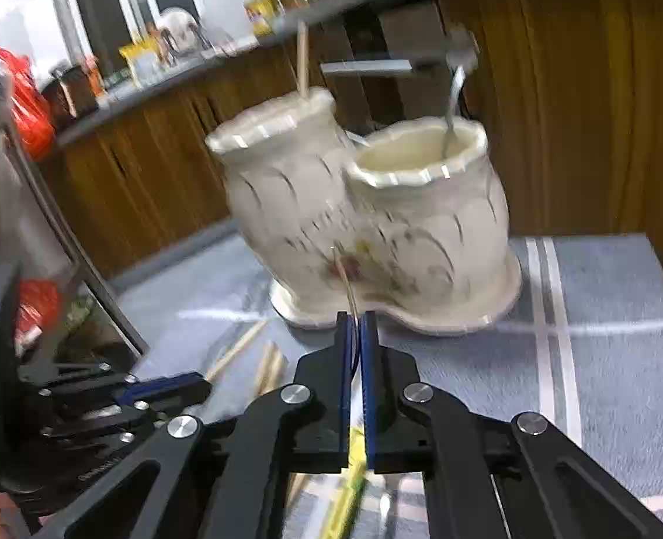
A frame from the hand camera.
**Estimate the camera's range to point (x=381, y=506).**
15.7 cm

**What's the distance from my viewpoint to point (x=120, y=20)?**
142.7 cm

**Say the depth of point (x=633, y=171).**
28.0 cm

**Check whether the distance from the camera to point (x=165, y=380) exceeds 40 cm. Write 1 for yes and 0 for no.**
0

